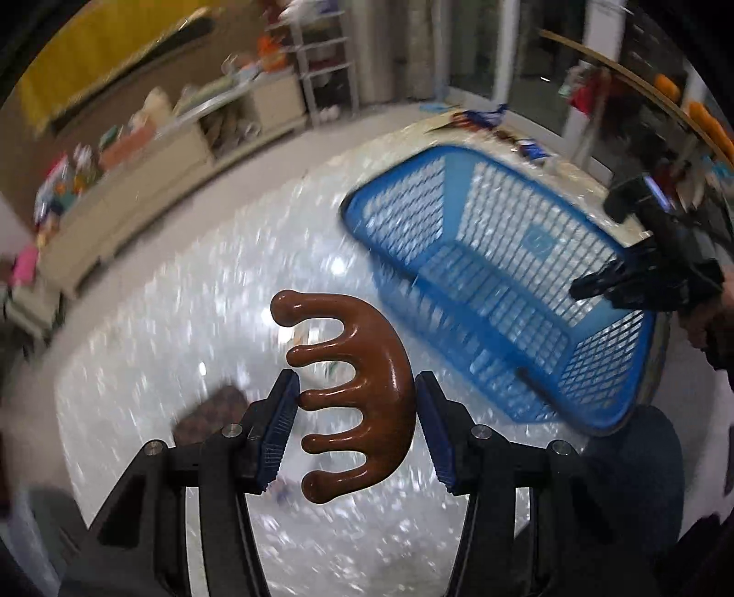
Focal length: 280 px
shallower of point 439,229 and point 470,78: Point 439,229.
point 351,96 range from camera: 56.6 inches.
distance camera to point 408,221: 11.5 inches.
